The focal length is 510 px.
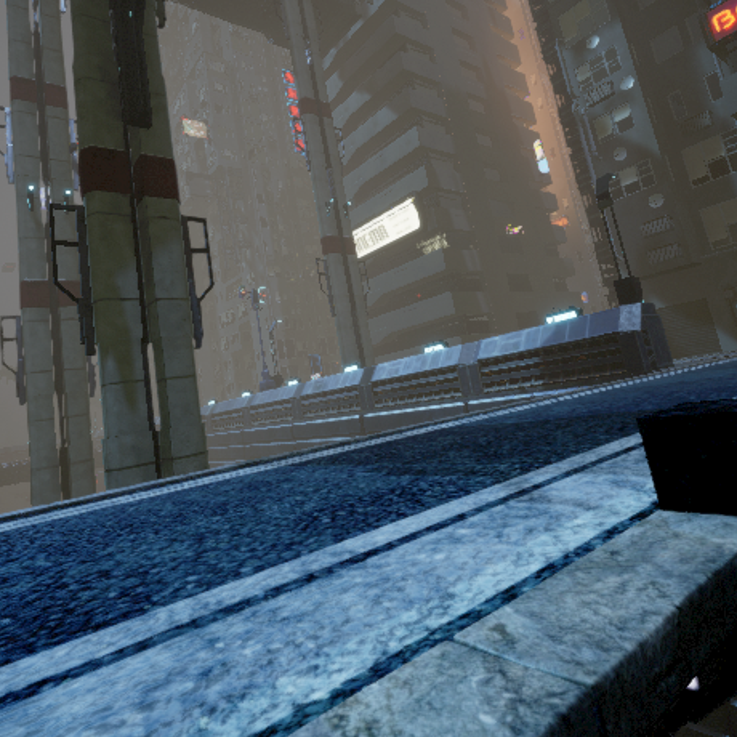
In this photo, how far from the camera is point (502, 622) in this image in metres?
1.09

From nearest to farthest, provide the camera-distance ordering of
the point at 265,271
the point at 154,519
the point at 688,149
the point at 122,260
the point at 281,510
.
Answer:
the point at 281,510 → the point at 154,519 → the point at 122,260 → the point at 688,149 → the point at 265,271

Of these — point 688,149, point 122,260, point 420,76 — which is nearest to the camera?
point 122,260

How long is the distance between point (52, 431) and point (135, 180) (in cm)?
1168

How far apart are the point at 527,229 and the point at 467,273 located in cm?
940

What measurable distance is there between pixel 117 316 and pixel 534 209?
129 feet

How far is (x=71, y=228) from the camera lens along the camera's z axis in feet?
65.4

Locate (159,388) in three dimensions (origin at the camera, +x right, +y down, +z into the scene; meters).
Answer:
(-4.87, 0.43, 11.60)

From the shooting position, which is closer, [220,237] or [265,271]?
[265,271]

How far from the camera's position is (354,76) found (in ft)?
128

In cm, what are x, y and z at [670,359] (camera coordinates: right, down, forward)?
(900, -39, 1643)

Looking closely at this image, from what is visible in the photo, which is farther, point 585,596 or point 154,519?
point 154,519

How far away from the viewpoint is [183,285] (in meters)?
11.7

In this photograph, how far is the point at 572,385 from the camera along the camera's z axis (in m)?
16.8

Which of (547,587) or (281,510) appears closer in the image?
(547,587)

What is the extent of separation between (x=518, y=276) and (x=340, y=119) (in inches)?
757

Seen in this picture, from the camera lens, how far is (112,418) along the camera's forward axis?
10.5m

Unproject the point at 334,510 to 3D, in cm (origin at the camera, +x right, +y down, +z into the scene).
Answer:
(-18, 66, 252)

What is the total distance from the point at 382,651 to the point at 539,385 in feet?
60.2

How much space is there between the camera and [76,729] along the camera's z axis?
94 cm

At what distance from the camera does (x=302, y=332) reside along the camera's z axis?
60.9 metres

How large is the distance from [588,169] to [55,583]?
93.7 ft

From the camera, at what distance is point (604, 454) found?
296 cm
